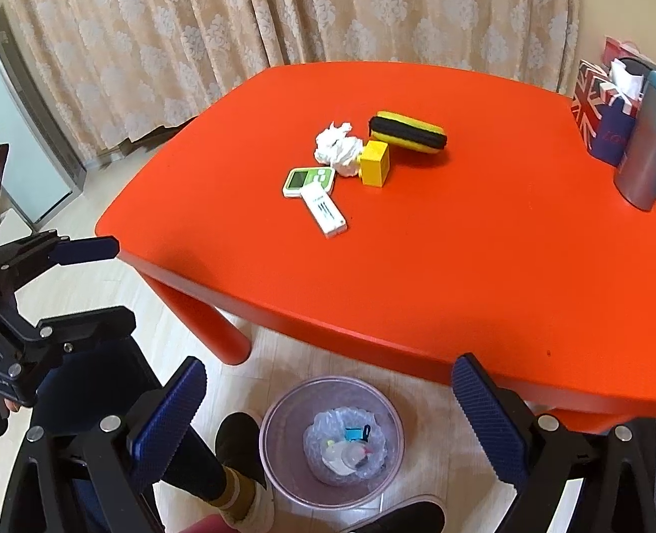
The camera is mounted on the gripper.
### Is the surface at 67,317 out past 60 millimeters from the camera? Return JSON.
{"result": true}

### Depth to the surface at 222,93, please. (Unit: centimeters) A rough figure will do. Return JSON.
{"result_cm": 121}

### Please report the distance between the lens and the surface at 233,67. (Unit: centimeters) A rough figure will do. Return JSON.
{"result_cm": 109}

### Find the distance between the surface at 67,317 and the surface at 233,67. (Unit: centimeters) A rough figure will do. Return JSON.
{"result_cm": 136}

